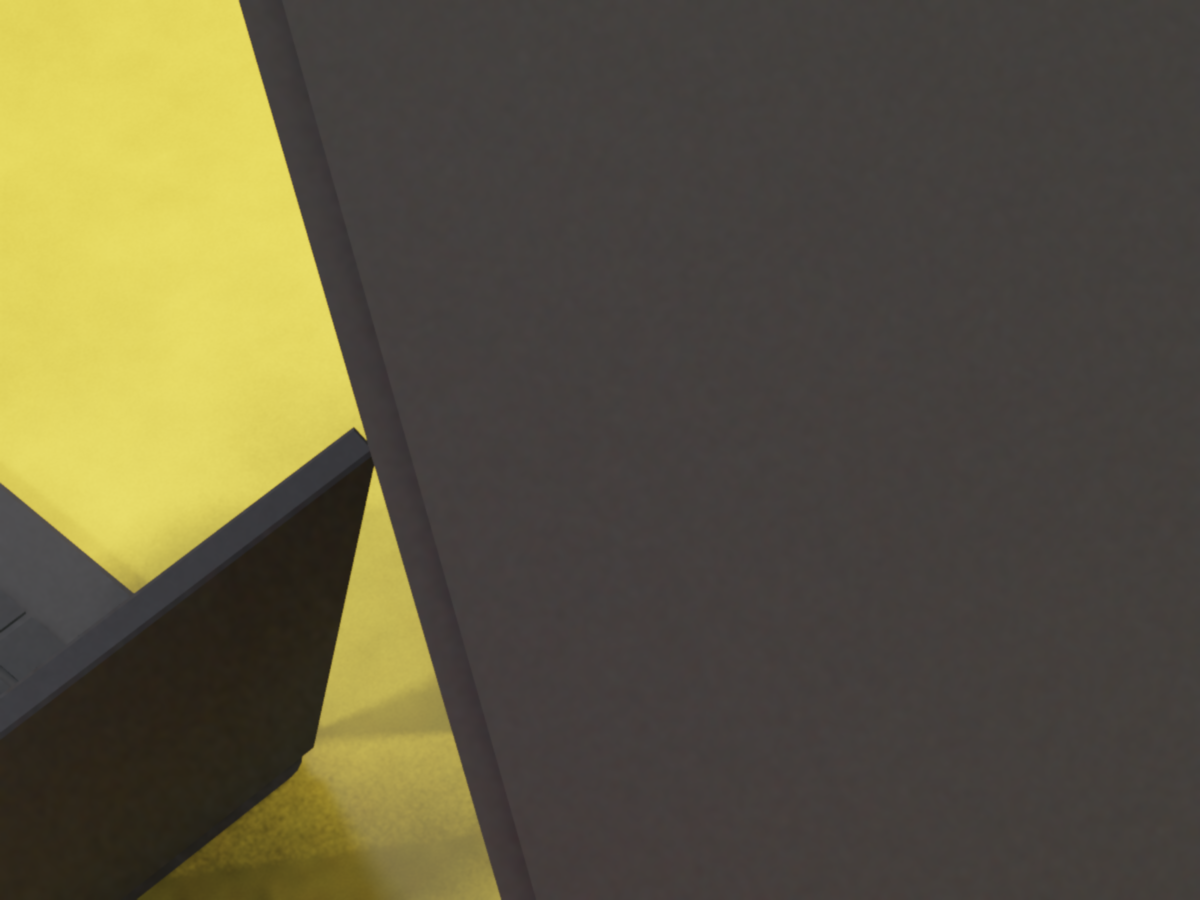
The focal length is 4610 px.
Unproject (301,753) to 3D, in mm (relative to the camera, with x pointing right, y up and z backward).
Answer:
(-78, -79, -1202)

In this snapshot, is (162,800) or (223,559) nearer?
(223,559)

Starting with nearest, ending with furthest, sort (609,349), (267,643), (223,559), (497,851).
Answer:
(609,349) < (497,851) < (223,559) < (267,643)

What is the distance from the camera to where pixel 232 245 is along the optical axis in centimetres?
134.8

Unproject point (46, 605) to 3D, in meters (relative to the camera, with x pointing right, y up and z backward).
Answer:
(-0.150, -0.042, -1.249)

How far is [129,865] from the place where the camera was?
116.2 centimetres

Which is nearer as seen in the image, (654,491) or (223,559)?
(654,491)

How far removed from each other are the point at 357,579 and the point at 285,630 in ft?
0.521

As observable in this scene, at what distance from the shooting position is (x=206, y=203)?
1.361 m

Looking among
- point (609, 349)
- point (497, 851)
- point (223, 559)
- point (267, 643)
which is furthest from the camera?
point (267, 643)

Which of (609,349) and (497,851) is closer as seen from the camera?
(609,349)

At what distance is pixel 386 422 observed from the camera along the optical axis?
657 millimetres

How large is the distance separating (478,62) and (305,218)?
0.040m

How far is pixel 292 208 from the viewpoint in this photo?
53.32 inches

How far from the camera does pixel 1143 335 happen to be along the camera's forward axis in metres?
0.644

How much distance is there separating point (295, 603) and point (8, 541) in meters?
0.206

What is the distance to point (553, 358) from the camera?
643 millimetres

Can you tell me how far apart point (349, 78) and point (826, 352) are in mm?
84

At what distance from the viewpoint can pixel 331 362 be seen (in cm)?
131.0

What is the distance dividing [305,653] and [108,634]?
0.125m

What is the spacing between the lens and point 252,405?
1303 millimetres

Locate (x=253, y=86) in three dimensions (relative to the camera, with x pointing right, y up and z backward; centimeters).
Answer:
(-10.5, 11.0, -139.2)

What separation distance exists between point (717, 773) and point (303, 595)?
380 mm
